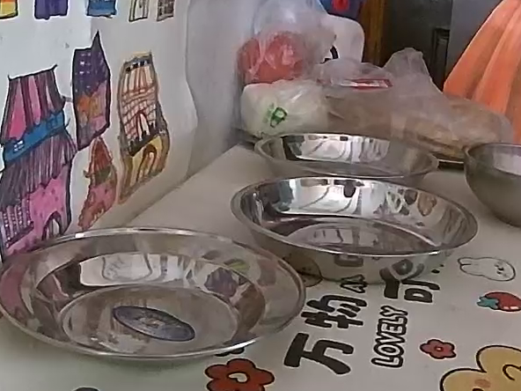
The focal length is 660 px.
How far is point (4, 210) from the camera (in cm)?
31.8
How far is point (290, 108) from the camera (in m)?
0.66
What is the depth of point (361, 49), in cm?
79.3
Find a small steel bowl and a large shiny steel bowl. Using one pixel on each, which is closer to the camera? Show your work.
Small steel bowl: pixel (338, 214), depth ≈ 48.6 cm
Large shiny steel bowl: pixel (113, 294), depth ≈ 34.7 cm
Compare the depths: 34.7 < 48.6
Closer to the camera: large shiny steel bowl
